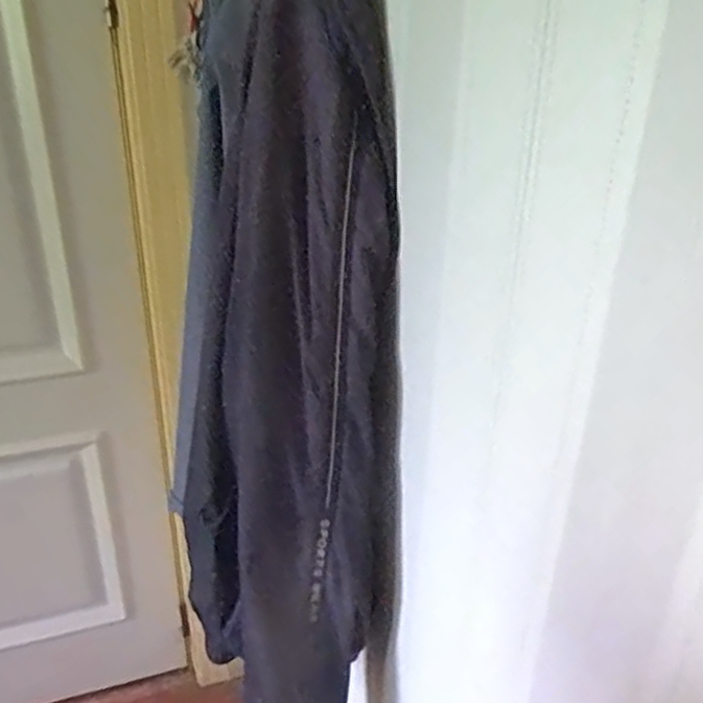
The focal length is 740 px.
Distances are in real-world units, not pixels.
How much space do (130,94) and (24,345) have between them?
463 millimetres

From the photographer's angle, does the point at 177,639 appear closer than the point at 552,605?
No

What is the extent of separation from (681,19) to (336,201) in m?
0.309

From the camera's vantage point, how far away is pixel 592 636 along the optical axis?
17.77 inches

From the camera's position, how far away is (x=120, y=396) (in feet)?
4.510

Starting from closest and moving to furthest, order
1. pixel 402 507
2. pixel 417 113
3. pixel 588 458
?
1. pixel 588 458
2. pixel 417 113
3. pixel 402 507

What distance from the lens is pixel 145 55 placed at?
1.067 meters

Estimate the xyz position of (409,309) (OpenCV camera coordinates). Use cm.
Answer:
(4.8, -3.5, 61.7)

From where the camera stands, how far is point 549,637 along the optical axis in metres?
0.495

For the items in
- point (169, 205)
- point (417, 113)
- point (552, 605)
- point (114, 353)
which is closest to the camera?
point (552, 605)

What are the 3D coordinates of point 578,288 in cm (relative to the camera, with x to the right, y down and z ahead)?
(12.4, -3.4, 41.0)

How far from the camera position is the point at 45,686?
1.629 m

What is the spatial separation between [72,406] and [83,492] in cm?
21.5

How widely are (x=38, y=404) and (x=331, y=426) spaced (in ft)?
2.833

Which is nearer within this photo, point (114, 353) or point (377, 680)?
point (377, 680)

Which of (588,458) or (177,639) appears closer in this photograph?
(588,458)

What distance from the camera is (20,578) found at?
1.516m

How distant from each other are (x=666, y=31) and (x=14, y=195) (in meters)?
0.816

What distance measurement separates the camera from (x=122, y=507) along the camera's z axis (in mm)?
1521

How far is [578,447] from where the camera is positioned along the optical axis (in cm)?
43.7

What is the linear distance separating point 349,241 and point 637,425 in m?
0.297

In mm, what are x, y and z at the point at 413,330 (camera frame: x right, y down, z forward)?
(51, -17, 616)

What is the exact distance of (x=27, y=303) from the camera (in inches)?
46.24
